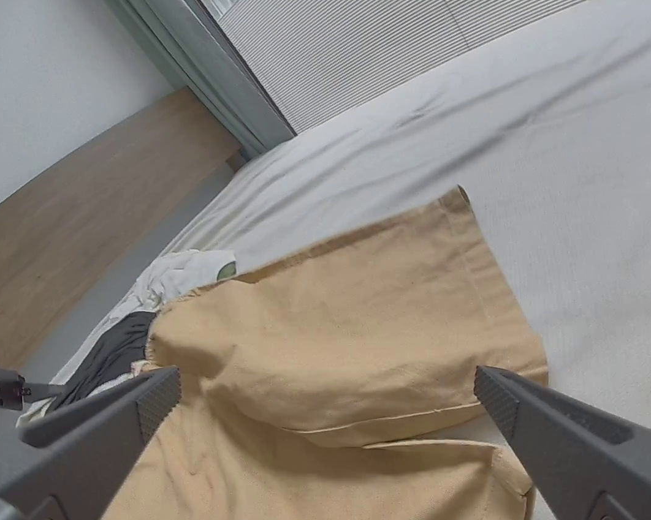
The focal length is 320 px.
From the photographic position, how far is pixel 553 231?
21.0 cm

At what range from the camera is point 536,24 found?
587 millimetres

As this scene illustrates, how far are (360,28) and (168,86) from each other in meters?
0.904

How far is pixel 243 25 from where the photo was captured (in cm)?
108.2

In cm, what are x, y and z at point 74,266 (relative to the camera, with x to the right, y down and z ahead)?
(-78.7, 4.3, 84.4)

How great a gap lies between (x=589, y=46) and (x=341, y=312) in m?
0.569

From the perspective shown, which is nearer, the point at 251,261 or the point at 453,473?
the point at 453,473

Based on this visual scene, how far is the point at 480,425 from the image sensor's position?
15.2 cm

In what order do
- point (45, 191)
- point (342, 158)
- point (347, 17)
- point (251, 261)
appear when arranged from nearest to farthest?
point (251, 261)
point (342, 158)
point (45, 191)
point (347, 17)

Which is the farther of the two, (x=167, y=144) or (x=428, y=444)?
(x=167, y=144)

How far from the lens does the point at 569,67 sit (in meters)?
0.341

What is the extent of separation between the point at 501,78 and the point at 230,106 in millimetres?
1109

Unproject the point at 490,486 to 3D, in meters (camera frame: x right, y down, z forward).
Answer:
(0.077, 0.109, 0.126)

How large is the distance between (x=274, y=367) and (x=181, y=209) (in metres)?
1.162

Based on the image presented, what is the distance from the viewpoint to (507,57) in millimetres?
527

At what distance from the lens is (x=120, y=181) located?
990mm

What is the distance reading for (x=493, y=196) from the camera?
280 millimetres

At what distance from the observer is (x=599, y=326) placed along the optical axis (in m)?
0.145

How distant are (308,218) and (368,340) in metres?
0.302

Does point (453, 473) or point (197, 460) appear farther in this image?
point (197, 460)

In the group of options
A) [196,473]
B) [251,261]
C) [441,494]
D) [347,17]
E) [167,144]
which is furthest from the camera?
[167,144]

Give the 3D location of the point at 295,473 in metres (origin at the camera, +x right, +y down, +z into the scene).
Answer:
(-0.020, 0.144, 0.196)

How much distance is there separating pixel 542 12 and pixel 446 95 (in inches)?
23.82
